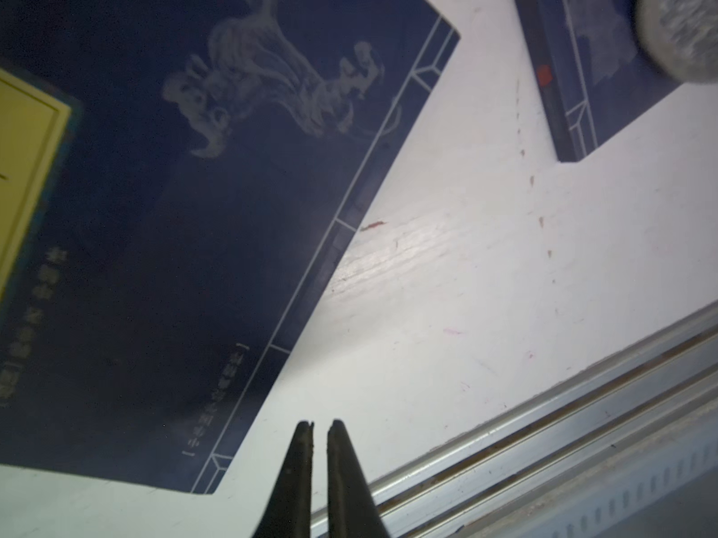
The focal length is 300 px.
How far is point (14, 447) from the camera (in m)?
0.110
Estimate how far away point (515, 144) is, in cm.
11.7
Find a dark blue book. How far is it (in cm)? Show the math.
Position in the image: (601, 83)
Endpoints: (538, 83), (644, 54)
Size in pixels = sqrt((644 - 538)**2 + (83 - 54)**2) = 110 px
True size ~ 4.1 cm
Distance = focal length * true size / size in pixels = 300 * 4.1 / 110 = 11.2 cm
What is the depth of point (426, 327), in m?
0.135
